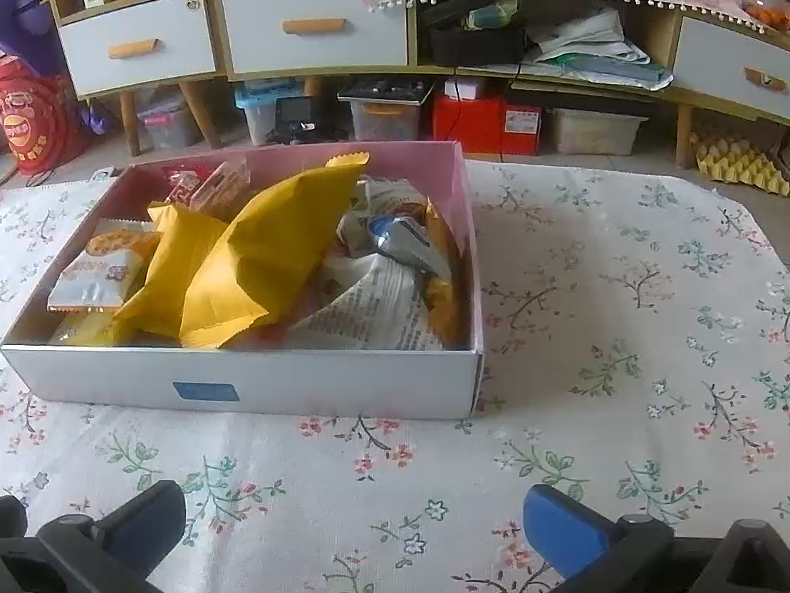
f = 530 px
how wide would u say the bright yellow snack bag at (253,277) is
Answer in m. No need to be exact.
I'd put it at 0.04 m.
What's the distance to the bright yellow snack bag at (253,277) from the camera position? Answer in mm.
214 mm from the camera.
